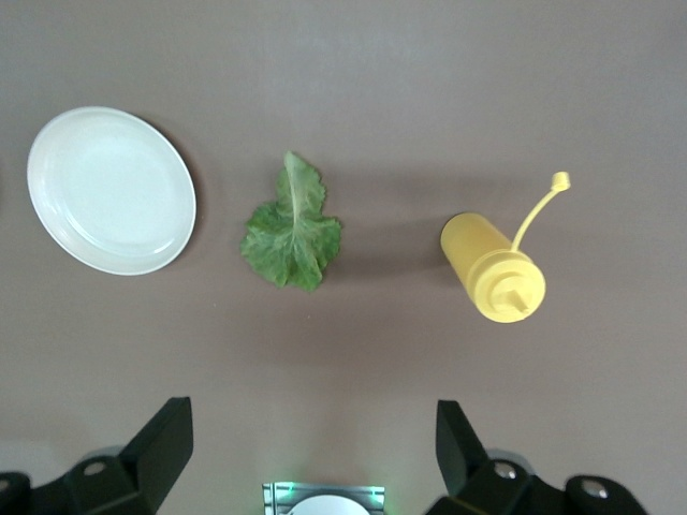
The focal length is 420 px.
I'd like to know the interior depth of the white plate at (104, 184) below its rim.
0.6 inches
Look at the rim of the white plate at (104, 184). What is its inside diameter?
7.3 inches
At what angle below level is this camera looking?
71 degrees
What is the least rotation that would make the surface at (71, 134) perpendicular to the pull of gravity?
15 degrees
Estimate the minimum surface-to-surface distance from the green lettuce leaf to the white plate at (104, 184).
2.4 inches
